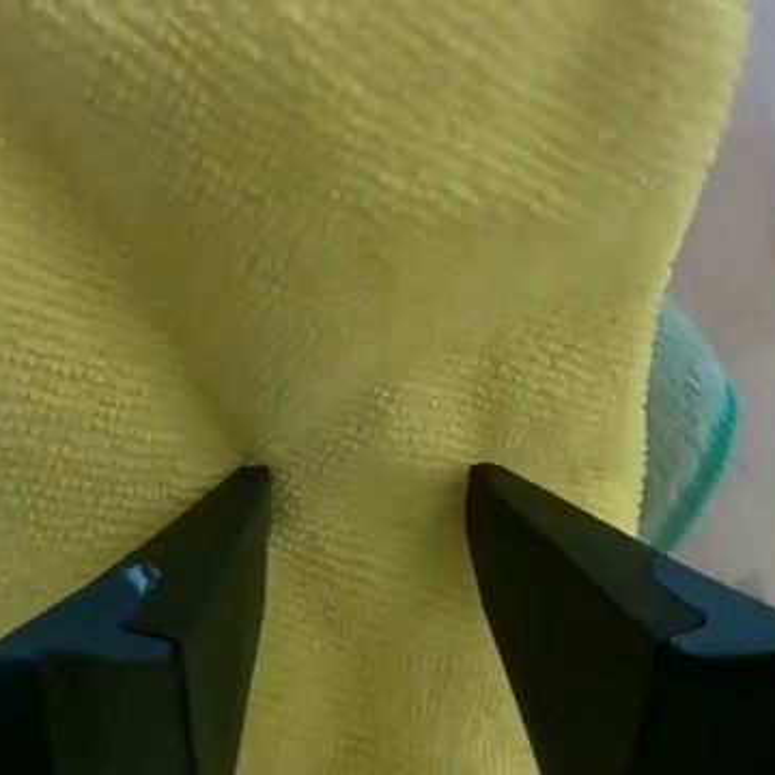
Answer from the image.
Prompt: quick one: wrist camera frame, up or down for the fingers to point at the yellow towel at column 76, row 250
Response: up

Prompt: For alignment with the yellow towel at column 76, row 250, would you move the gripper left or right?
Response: left

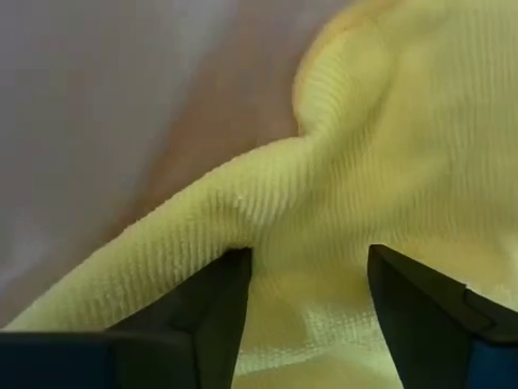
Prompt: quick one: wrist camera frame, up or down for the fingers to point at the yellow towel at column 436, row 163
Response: up

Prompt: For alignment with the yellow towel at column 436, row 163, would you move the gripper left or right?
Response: right

